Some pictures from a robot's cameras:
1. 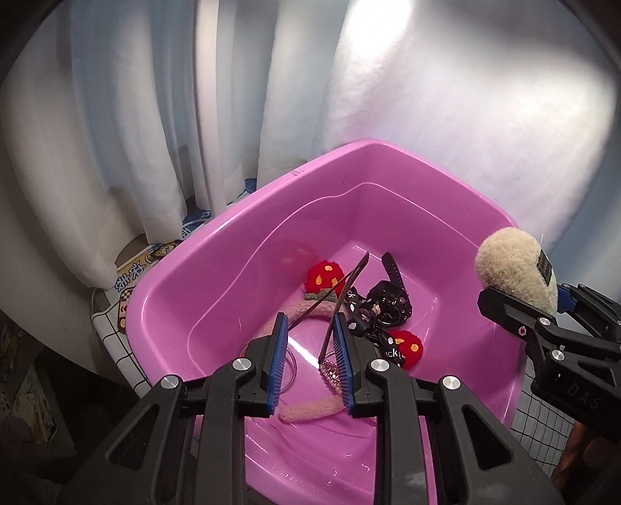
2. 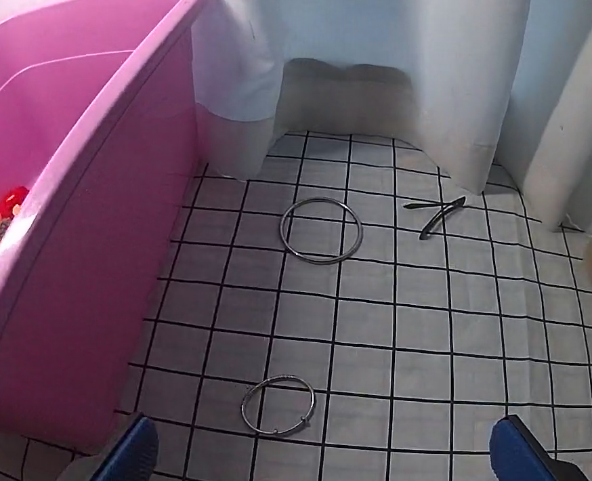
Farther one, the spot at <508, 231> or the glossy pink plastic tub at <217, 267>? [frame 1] The glossy pink plastic tub at <217, 267>
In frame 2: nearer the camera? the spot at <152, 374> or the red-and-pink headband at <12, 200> The spot at <152, 374>
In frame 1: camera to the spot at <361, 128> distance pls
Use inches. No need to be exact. 10 inches
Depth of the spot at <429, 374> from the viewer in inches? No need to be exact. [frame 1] 9 inches
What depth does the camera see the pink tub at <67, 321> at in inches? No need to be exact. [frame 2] 8 inches
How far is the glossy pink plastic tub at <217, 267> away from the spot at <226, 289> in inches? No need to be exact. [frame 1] 1 inch
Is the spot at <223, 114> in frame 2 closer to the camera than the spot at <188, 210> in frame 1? Yes
